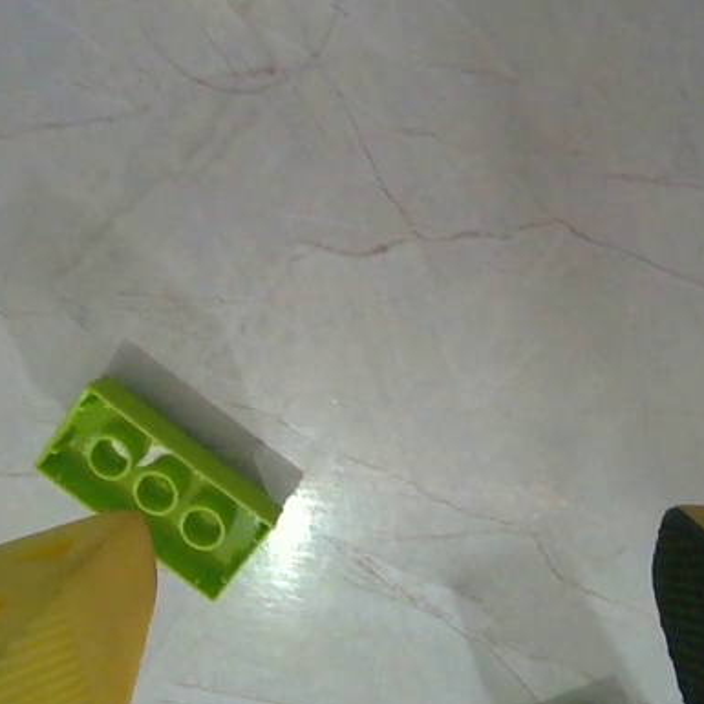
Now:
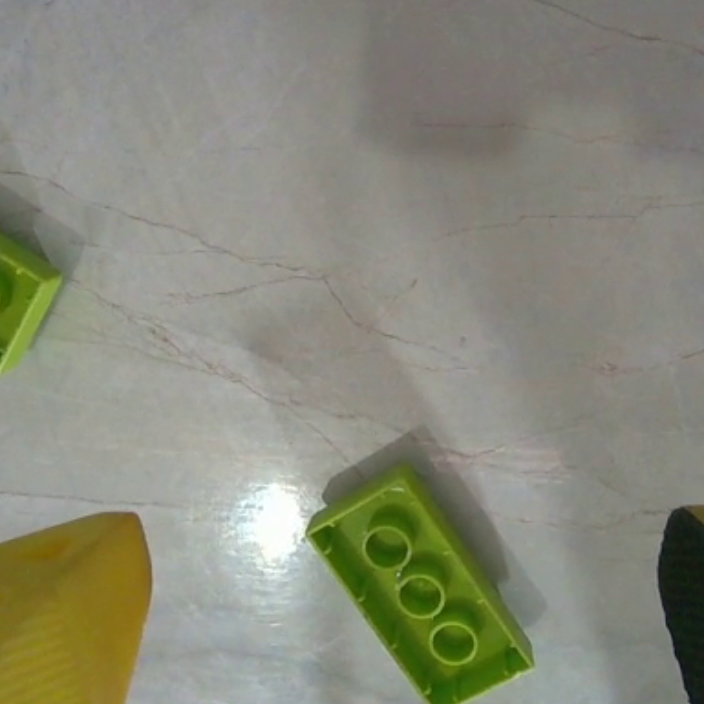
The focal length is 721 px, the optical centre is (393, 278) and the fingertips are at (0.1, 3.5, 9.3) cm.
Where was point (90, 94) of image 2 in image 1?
[325, 344]
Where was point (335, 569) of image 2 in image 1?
out of view
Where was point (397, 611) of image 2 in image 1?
out of view
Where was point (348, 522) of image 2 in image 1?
out of view
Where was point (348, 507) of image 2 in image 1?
out of view
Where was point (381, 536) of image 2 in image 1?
out of view
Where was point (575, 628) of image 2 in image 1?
out of view
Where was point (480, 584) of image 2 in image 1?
out of view
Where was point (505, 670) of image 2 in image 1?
out of view
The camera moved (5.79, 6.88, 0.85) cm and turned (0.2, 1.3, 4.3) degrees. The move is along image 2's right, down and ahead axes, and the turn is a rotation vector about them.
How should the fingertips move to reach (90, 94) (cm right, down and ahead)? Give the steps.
Match in image 1: (325, 344)
Lens distortion: small
Corrected for the turn = (325, 344) rotated by (-0.2, -1.3, -4.3) degrees = (314, 352)
Disparity in y = 352 − 94 = 258 px
Pixels from centre = 352 − 278 = 74 px
Depth = (focal length × move down − pixels from centre × move ahead) ÷ disparity = (721 × 6.88 − 74 × 0.85) ÷ 258 = (4960.48 − 62.9) ÷ 258 = 4897.58 ÷ 258 = 19.0 cm
Right of the camera = (x − centre x) × depth ÷ focal length = (90 − 393) × 19.0 ÷ 721 = -8.0 cm
Down from the camera = (y − centre y) × depth ÷ focal length = (94 − 278) × 19.0 ÷ 721 = -4.8 cm
From the fingertips = (right, down, depth) − fingertips = (-8.0, -4.8, 19.0) − (0.1, 3.5, 9.3) = (-8.1, -8.3, 9.7) cm
Would the fingertips close on that exact spot? no
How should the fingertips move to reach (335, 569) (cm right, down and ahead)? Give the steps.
Match in image 1: out of view, so can't triangulate
Depth by eye ≈ 19.0 cm
Right of the camera = (x − centre x) × depth ÷ focal length = (335 − 393) × 19.0 ÷ 721 = -1.5 cm
Down from the camera = (y − centre y) × depth ÷ focal length = (569 − 278) × 19.0 ÷ 721 = 7.7 cm
From the fingertips = (right, down, depth) − fingertips = (-1.5, 7.7, 19.0) − (0.1, 3.5, 9.3) = (-1.6, 4.2, 9.7) cm
Would the fingertips close on that exact spot? no
